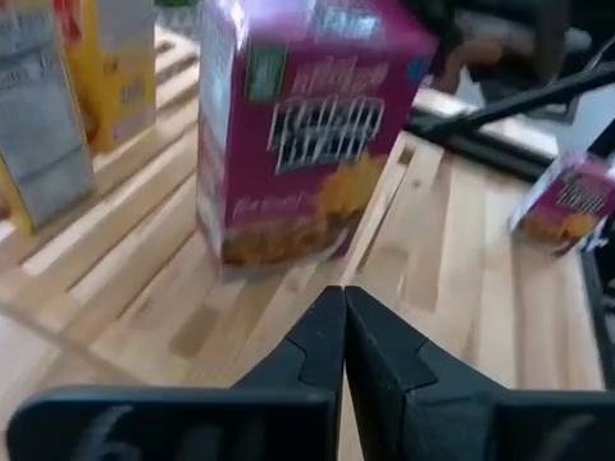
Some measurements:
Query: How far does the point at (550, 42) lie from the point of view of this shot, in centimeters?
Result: Approx. 17.5 cm.
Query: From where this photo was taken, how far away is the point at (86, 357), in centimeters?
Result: Approx. 16.8 cm.
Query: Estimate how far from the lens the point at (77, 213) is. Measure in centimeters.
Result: Approx. 21.2 cm.
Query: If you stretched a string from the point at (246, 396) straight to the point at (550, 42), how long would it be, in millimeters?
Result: Approx. 200 mm.
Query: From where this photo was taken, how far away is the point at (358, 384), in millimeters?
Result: Approx. 84 mm.
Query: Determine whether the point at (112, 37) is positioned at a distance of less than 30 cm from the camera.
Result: Yes.
